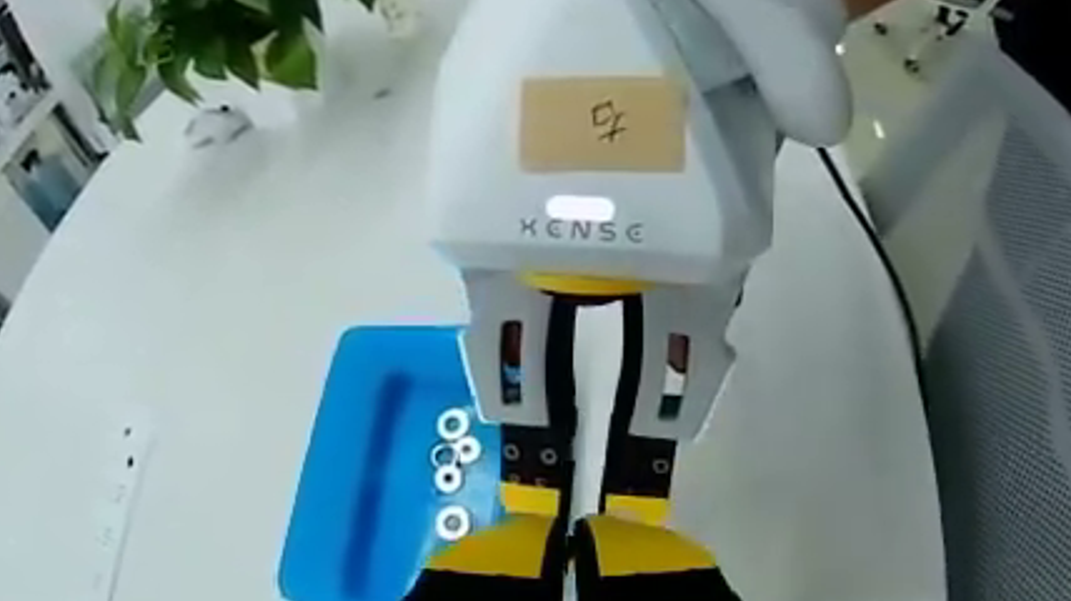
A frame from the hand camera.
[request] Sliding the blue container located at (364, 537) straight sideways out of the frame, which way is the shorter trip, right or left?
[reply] left
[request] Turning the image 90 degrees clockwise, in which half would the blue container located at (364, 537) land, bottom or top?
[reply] top
